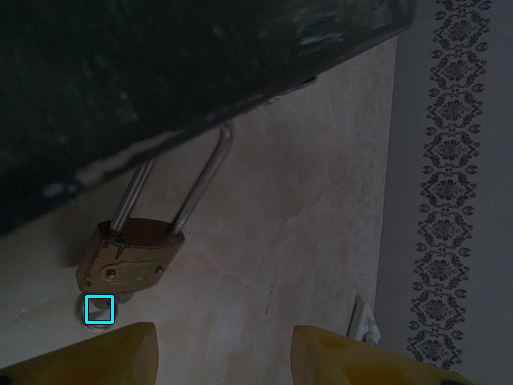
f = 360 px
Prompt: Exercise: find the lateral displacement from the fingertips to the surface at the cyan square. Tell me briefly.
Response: Approximately 48 millimeters to the left.

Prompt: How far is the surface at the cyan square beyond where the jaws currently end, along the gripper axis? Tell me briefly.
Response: About 36 millimeters, forward only.

